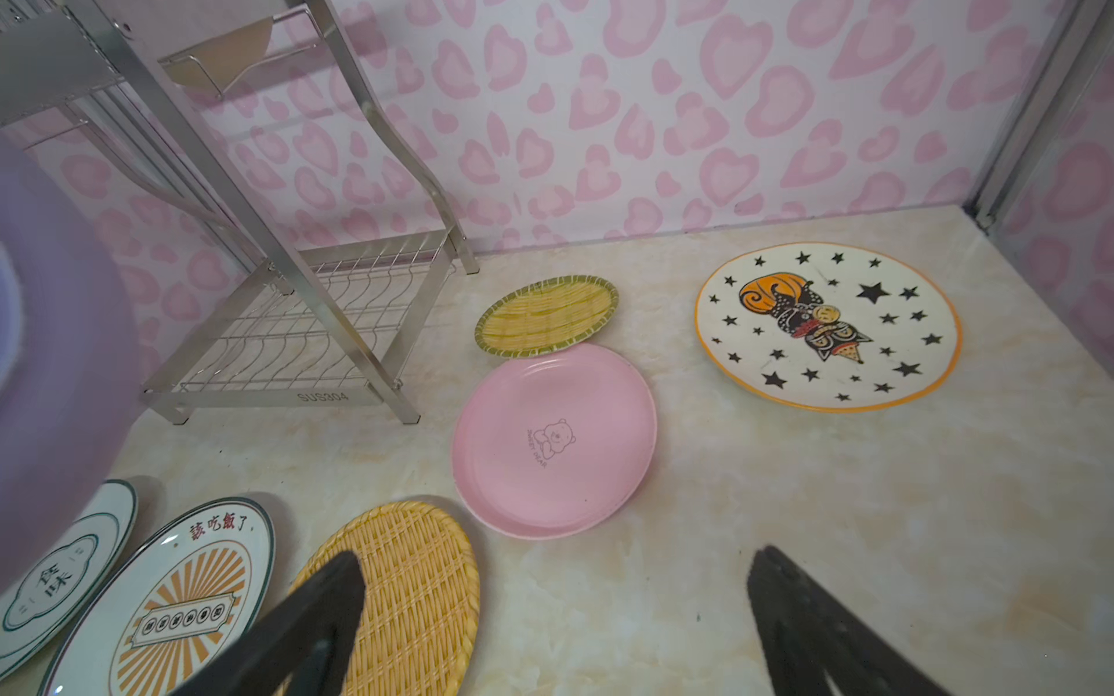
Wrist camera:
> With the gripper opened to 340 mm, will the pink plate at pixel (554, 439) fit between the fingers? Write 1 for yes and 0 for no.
1
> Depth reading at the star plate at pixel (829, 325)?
391 mm
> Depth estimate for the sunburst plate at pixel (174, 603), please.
370 mm
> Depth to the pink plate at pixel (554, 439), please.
387 mm
